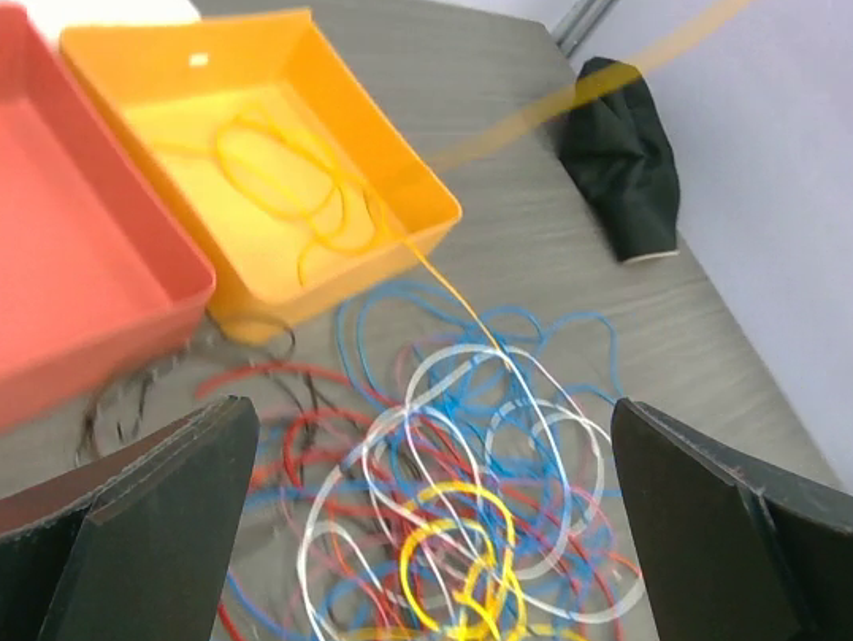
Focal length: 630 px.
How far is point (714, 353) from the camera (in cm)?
63.7
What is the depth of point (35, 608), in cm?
7.0
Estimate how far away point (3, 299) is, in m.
0.318
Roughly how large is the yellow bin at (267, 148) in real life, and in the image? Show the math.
Actual size ≈ 20.2 cm
Edges: (198, 22), (354, 292)
Size in pixels = √((354 - 198)² + (292 - 22)²) = 312 px
